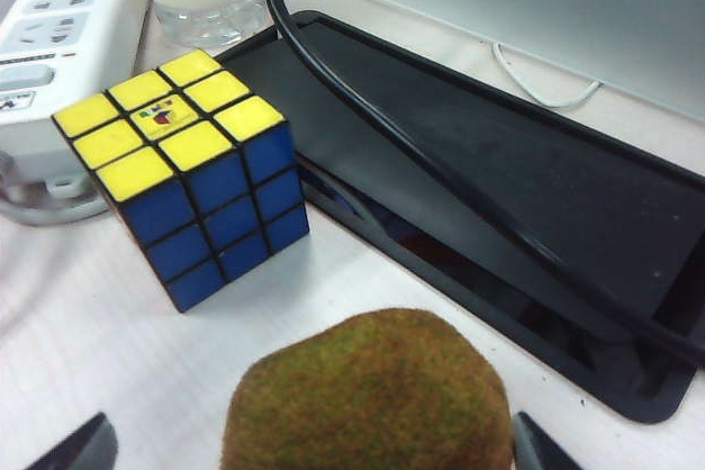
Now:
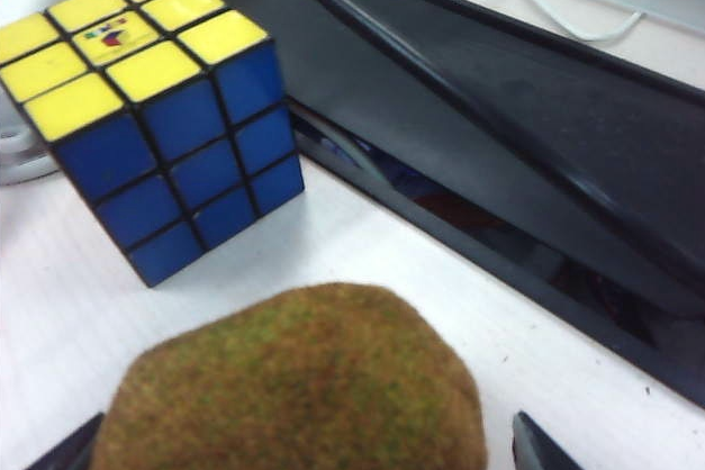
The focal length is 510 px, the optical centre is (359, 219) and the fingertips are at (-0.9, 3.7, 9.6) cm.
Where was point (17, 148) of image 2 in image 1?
[70, 195]
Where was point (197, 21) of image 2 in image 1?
[228, 105]
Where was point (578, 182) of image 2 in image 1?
[525, 237]
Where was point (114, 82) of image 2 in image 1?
[165, 154]
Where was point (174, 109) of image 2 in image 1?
[211, 175]
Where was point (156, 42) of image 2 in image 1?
[197, 121]
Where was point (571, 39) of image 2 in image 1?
[538, 106]
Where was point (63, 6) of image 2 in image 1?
[121, 87]
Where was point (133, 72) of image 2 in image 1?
[179, 146]
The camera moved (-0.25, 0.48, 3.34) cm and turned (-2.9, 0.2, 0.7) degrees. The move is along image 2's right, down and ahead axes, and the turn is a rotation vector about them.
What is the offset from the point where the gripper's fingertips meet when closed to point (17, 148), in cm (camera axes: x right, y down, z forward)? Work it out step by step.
Match in image 1: (70, 195)
Lens distortion: small
Corrected for the turn = (70, 195) rotated by (2.9, -0.2, -0.7) degrees = (66, 173)
Parallax in x = 66 - 17 = 49 px
Pixels from centre = 66 - 359 = -293 px
Depth = (focal length * move right - pixels from centre * move ahead) / parallax = (510 * (-0.25) - (-293) * 3.34) / 49 = (-127.5 - (-978.62)) / 49 = 851.12 / 49 = 17.4 cm
Right of the camera = (x - centre x) * depth / focal length = (17 - 359) * 17.4 / 510 = -11.7 cm
Down from the camera = (y - centre y) * depth / focal length = (148 - 219) * 17.4 / 510 = -2.4 cm
From the fingertips = (right, down, depth) - fingertips = (-11.7, -2.4, 17.4) - (-0.9, 3.7, 9.6) = (-10.8, -6.1, 7.8) cm
Between the fingers? no
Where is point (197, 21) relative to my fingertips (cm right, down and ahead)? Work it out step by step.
Match in image 1: (228, 105)
Lens distortion: small
Corrected for the turn = (228, 105) rotated by (2.9, -0.2, -0.7) degrees = (223, 79)
Parallax in y = 79 - 21 = 58 px
Pixels from centre = 79 - 219 = -140 px
Depth = (focal length * move down - pixels from centre * move ahead) / parallax = (510 * 0.48 - (-140) * 3.34) / 58 = (244.8 - (-467.6)) / 58 = 712.4 / 58 = 12.3 cm
Right of the camera = (x - centre x) * depth / focal length = (197 - 359) * 12.3 / 510 = -3.9 cm
Down from the camera = (y - centre y) * depth / focal length = (21 - 219) * 12.3 / 510 = -4.8 cm
From the fingertips = (right, down, depth) - fingertips = (-3.9, -4.8, 12.3) - (-0.9, 3.7, 9.6) = (-3.0, -8.5, 2.7) cm
Between the fingers? no
